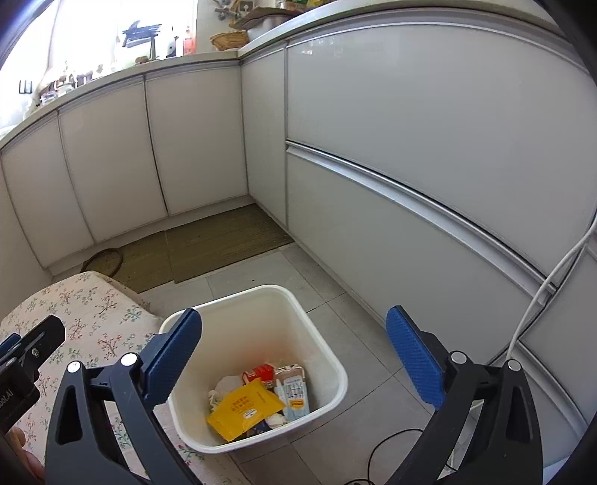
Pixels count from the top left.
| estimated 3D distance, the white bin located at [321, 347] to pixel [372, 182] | 31.1 centimetres. |
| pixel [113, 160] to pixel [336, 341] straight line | 102.2 centimetres. |
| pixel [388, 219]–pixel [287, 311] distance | 25.1 centimetres. |
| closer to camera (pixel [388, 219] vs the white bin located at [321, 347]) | The white bin located at [321, 347]. |
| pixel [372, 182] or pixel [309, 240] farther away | Pixel [309, 240]. |
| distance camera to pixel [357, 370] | 49.4 centimetres. |
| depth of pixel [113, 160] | 65.6 centimetres. |
